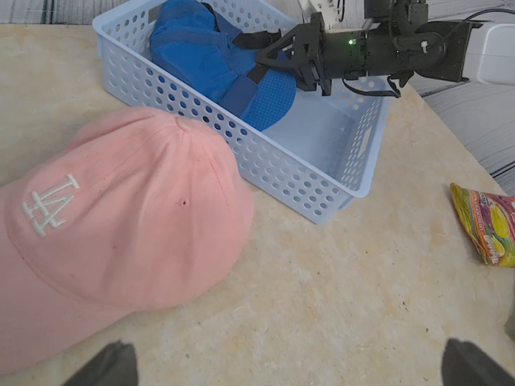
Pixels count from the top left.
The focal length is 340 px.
**Question:** how far the pink baseball cap at (74, 237) from gripper fingers
**Answer:** Roughly 7.5 in.

**Question:** how far the blue baseball cap at (206, 56) from gripper fingers
**Answer:** Roughly 15.1 in.

